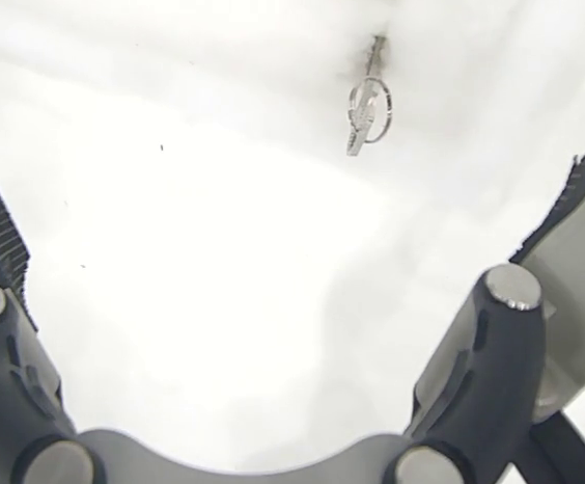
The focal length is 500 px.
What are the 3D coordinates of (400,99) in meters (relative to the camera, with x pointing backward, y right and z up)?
(-0.157, 0.034, 0.046)

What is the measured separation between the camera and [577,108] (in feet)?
0.600

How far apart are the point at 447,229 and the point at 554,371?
149 mm

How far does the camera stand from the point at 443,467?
6.5 centimetres

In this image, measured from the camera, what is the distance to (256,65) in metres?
0.160

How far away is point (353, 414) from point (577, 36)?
0.264m

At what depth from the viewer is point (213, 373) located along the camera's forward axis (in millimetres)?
342

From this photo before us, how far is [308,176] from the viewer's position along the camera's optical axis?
8.96 inches

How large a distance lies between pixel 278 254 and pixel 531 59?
158 mm

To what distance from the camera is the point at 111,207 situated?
26.7 cm

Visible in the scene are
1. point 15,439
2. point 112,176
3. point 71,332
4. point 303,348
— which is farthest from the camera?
point 71,332

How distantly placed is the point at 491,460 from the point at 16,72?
248 mm

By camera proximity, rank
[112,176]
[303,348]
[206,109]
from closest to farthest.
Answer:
[206,109] → [112,176] → [303,348]

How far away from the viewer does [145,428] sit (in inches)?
16.17

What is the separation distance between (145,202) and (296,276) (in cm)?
8.8

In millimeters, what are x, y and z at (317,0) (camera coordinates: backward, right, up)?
(-145, 8, 75)

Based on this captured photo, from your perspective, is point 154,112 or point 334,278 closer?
point 154,112

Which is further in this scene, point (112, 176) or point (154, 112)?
point (112, 176)

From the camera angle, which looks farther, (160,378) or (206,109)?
(160,378)

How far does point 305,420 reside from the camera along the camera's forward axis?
0.353 m

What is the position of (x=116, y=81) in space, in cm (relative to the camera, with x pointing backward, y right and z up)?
(-17.4, -6.6, 5.9)

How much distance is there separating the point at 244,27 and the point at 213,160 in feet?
0.291

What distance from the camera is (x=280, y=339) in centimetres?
30.5
